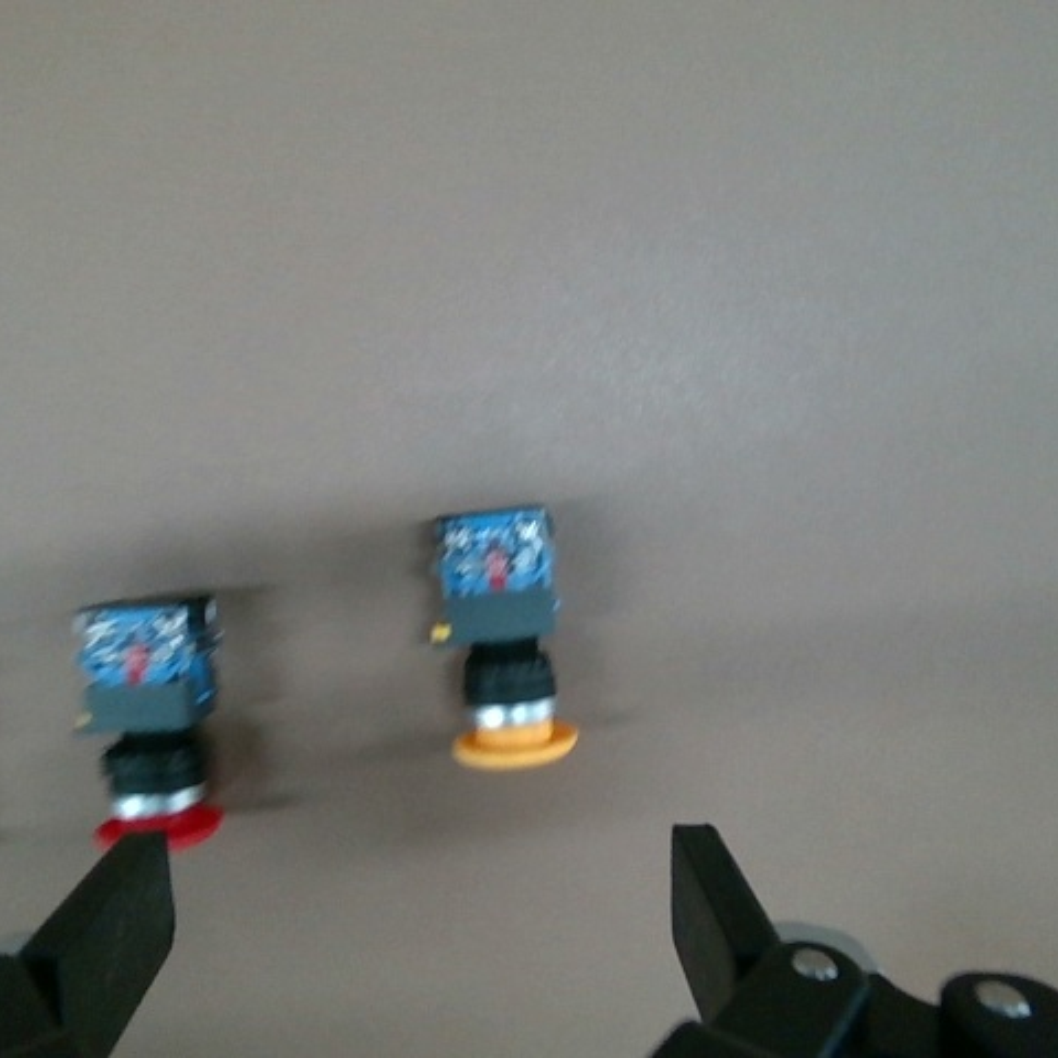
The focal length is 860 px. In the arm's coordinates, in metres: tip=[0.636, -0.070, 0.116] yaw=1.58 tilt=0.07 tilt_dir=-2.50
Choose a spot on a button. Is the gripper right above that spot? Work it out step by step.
Button: at (505, 635)
Spot straight below the gripper: (458, 686)
Error right in the image ≈ 0.017 m
Error up in the image ≈ 0.022 m
Image right, in the arm's axes = (cos(yaw), sin(yaw)) = (cos(1.58), sin(1.58)) = (-0.009, 1.000)
Image up, in the arm's axes = (-sin(yaw), cos(yaw)) = (-1.000, -0.009)
Move = error right · image right + error up · image up = 0.017 · (-0.009, 1.000) + 0.022 · (-1.000, -0.009) = (-0.022, 0.017) m
Goal = tip + move = (0.636, -0.070) + (-0.022, 0.017) = (0.614, -0.053) m
Distance to move = √((-0.022)² + 0.017²) = 0.028 m
Lined up (within 0.02 m)? 0.028 ≥ 0.02, so no
